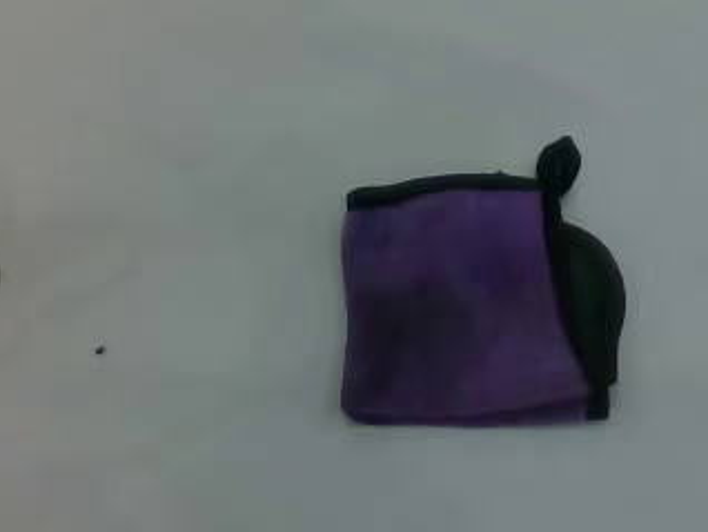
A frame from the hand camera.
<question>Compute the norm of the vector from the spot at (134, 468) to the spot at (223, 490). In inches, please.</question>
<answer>1.5 in.</answer>
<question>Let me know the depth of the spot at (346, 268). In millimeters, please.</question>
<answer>601 mm.</answer>
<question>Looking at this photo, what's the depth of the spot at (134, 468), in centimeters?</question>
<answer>55.3 cm.</answer>
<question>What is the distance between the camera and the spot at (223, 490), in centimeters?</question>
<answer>54.2 cm.</answer>
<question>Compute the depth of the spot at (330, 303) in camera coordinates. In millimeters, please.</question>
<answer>595 mm.</answer>
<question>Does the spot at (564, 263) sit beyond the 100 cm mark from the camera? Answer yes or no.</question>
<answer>No.</answer>
